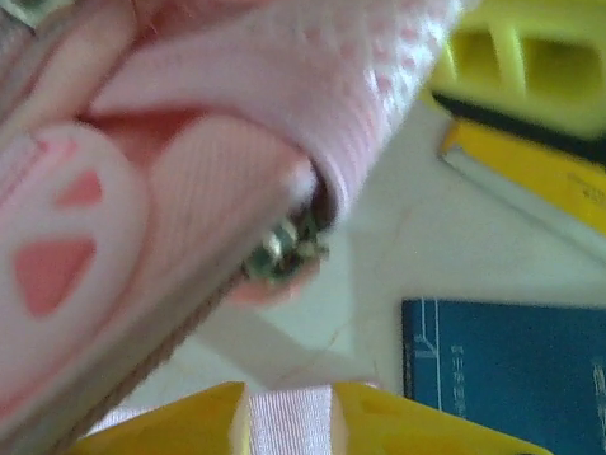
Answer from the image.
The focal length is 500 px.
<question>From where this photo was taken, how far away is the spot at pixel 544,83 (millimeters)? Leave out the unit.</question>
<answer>60</answer>
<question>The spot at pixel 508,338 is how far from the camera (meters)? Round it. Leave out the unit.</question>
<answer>0.20</answer>
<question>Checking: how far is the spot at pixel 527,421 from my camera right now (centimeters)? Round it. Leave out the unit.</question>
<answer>19</answer>
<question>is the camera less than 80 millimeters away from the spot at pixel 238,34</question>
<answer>yep</answer>
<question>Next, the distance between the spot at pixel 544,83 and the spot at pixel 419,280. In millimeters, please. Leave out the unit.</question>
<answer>147</answer>
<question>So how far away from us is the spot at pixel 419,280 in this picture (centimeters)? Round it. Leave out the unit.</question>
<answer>20</answer>
